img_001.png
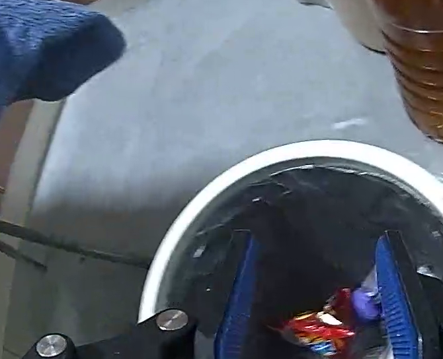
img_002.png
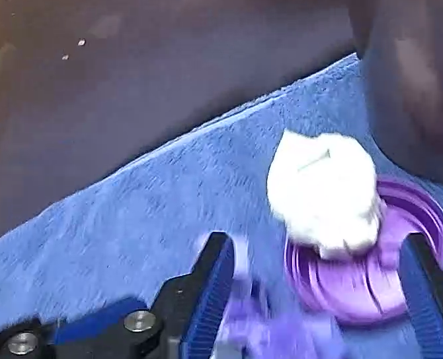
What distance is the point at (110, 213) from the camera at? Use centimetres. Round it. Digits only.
33
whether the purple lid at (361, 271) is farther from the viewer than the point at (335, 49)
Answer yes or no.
No.
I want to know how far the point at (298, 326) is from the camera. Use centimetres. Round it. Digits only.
18
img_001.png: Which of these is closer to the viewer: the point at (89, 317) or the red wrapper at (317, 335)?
red wrapper at (317, 335)
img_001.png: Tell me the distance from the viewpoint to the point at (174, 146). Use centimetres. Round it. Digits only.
76
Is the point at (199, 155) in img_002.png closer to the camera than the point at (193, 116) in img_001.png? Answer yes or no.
Yes.
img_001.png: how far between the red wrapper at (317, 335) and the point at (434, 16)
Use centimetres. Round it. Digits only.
32
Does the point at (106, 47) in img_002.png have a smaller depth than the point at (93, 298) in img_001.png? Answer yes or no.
Yes.
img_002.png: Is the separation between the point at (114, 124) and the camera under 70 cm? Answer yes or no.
Yes.
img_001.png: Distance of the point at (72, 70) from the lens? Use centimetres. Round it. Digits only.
35
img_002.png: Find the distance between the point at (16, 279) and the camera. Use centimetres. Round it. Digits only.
33
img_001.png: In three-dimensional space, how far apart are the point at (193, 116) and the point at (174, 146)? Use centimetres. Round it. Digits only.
7
